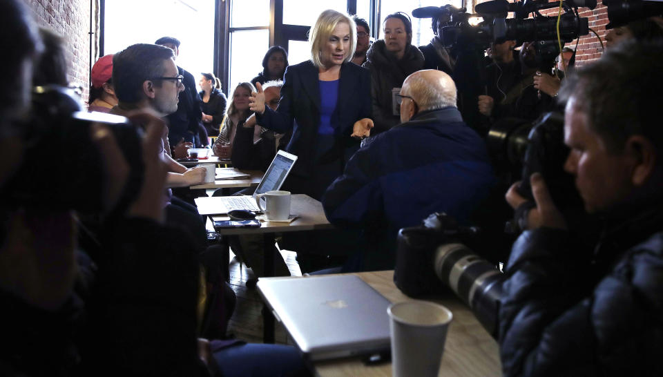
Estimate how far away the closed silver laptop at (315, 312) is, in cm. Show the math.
Edges: (268, 307), (389, 301)
Physical size: about 20.8 cm
Size in pixels = sqrt((389 - 268)^2 + (307 - 301)^2) = 121 px
Focal length: about 560 px
Depth = focal length * physical size / size in pixels = 560 * 20.8 / 121 = 96.3 cm
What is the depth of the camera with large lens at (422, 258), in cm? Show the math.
Edges: (447, 215), (408, 296)
Physical size: about 17.4 cm
Size in pixels = sqrt((447 - 408)^2 + (296 - 215)^2) = 90 px
Depth = focal length * physical size / size in pixels = 560 * 17.4 / 90 = 108.3 cm
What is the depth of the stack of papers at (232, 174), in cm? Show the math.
Edges: (215, 174), (250, 174)
Physical size: about 20.1 cm
Size in pixels = 250 - 215 = 35 px
Depth = focal length * physical size / size in pixels = 560 * 20.1 / 35 = 321.6 cm
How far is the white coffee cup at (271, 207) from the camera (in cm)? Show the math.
Edges: (256, 201), (291, 201)
Physical size: about 12.1 cm
Size in pixels = 291 - 256 = 35 px
Depth = focal length * physical size / size in pixels = 560 * 12.1 / 35 = 193.6 cm
